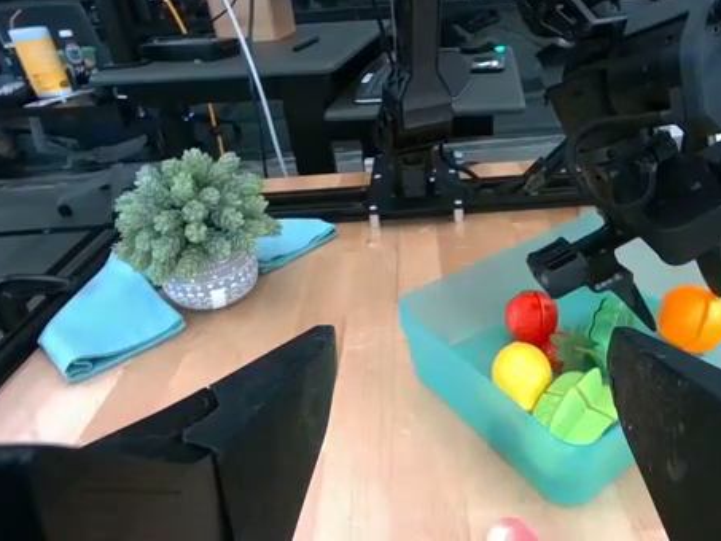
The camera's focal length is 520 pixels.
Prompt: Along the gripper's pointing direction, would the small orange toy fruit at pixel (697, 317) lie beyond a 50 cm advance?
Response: No.

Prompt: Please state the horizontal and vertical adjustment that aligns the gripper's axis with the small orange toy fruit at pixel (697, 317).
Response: Right: 19.1 cm, down: 11.6 cm.

